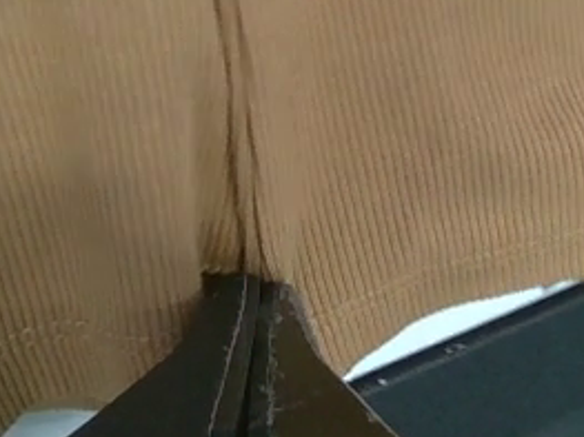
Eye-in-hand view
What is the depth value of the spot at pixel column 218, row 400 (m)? Somewhere near 0.094 metres.
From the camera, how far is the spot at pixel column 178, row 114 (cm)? Looks like 13.7 centimetres.
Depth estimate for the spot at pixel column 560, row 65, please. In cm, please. Roughly 15.8 centimetres from the viewpoint.
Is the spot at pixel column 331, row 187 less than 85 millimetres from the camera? No
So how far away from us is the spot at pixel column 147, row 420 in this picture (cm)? The depth is 8.9 centimetres.
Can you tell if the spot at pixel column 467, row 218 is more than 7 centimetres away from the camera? Yes
